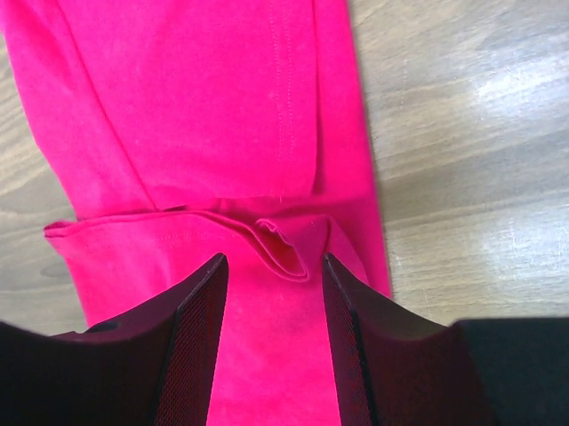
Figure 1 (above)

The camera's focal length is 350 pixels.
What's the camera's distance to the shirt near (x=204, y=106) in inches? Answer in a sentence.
I'd estimate 8.3 inches.
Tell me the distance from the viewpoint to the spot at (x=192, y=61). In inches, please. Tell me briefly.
Somewhere near 8.1 inches.
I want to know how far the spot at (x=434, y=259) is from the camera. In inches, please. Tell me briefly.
Maybe 7.4 inches.
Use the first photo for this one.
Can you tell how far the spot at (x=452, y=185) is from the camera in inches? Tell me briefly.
Looks like 6.9 inches.
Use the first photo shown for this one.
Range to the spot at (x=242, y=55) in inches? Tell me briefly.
Looks like 7.6 inches.
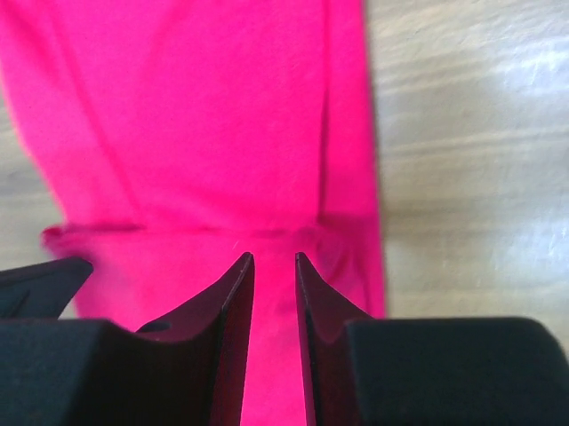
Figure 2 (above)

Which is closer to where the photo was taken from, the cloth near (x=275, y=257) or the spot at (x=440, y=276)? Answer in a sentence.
The spot at (x=440, y=276) sits closer.
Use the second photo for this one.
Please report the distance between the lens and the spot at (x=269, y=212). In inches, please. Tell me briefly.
Maybe 7.5 inches.
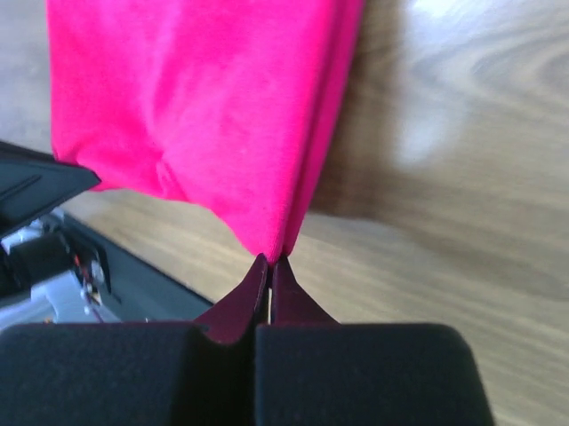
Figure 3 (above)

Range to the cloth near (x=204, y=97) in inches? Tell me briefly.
7.7 inches.
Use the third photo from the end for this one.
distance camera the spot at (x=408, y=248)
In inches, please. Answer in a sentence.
The spot at (x=408, y=248) sits about 7.6 inches away.
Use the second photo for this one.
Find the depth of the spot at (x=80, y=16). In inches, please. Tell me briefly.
About 8.3 inches from the camera.
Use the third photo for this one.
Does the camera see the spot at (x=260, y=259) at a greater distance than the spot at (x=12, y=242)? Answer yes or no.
No
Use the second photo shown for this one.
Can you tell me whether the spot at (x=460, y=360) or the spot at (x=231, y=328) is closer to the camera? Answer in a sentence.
The spot at (x=460, y=360) is nearer.
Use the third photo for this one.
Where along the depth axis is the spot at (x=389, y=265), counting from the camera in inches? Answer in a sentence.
I'd estimate 6.7 inches.
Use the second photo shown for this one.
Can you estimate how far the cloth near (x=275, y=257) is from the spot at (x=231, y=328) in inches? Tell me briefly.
About 4.2 inches.
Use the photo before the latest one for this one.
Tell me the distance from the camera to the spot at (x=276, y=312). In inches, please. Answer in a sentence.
It's roughly 8.3 inches from the lens.
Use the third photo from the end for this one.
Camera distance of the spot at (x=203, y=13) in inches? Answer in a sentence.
The depth is 7.7 inches.
